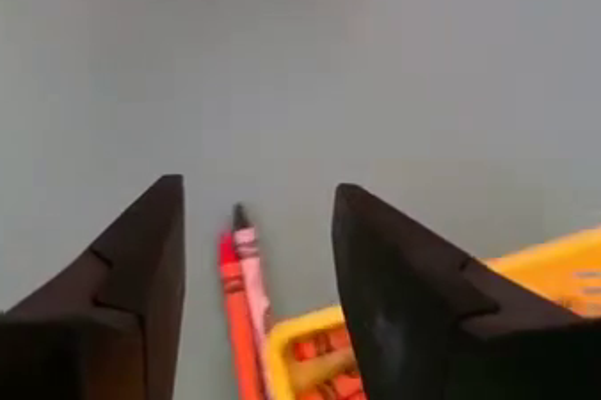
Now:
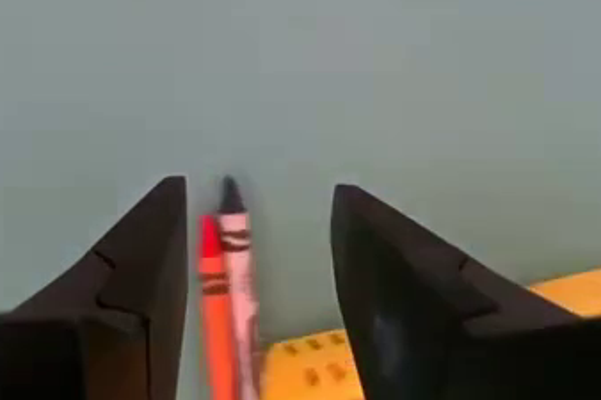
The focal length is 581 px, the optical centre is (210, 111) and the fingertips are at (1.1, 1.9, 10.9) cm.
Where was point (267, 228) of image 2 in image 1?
[271, 239]
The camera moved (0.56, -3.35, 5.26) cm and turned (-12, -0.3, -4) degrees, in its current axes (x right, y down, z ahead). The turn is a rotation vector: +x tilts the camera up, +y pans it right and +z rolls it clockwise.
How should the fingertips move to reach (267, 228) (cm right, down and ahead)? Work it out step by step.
Same point in image 1: (271, 239)
Lens distortion: small
With the camera's turn undone = (271, 239) rotated by (12, 0.3, 4) degrees = (268, 119)
Disparity in y = 119 − 228 = -109 px
Pixels from centre = 119 − 111 = 8 px
Depth = (focal length × move down − pixels from centre × move ahead) / disparity = (581 × (-3.35) − 8 × 5.26) / (-109) = (-1946.35 − 42.08) / (-109) = -1988.43 / (-109) = 18.2 cm
Right of the camera = (x − centre x) × depth / focal length = (267 − 210) × 18.2 / 581 = 1.8 cm
Down from the camera = (y − centre y) × depth / focal length = (228 − 111) × 18.2 / 581 = 3.7 cm
Offset = (right, down, depth) − fingertips = (1.8, 3.7, 18.2) − (1.1, 1.9, 10.9) = (0.7, 1.8, 7.3) cm
Between the fingers? no
